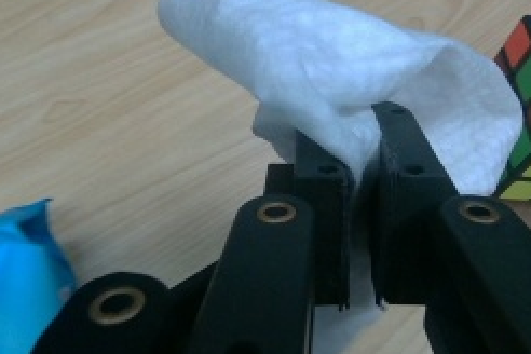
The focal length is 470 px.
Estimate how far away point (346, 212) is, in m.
0.083
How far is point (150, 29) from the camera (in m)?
0.277
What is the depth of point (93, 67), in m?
0.253
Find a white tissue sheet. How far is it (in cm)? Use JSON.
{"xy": [320, 59], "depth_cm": 9.3}
